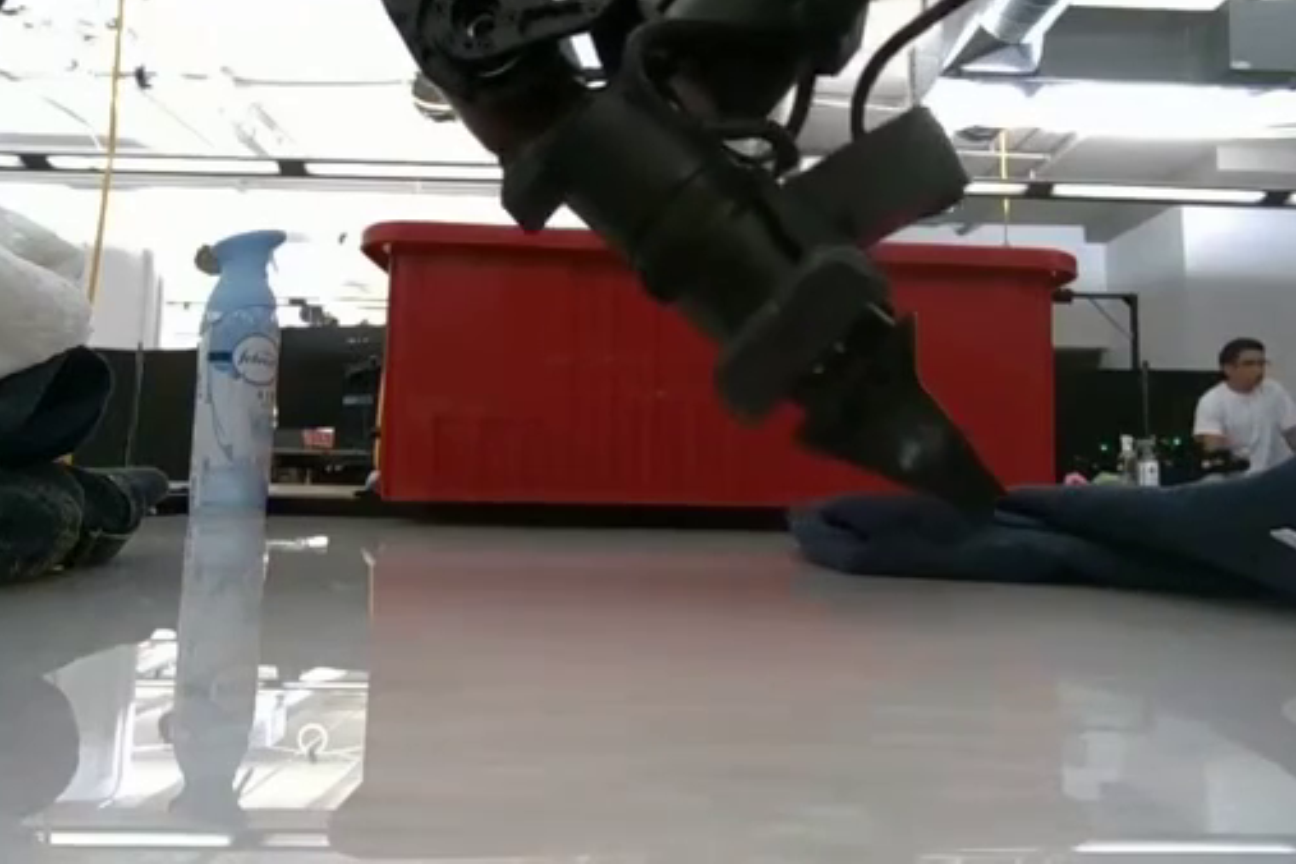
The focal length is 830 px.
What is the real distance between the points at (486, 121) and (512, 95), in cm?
2.3
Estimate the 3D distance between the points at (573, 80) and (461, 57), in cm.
5.2
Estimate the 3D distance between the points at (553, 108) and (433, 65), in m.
0.051
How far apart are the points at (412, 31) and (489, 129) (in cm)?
4.6
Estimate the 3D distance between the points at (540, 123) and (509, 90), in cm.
3.2
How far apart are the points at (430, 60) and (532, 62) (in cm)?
3.8
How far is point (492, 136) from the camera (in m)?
0.350
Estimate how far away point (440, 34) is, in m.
0.308
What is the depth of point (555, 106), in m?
0.340
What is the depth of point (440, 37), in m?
0.307
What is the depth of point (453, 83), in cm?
30.8
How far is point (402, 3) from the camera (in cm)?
31.3
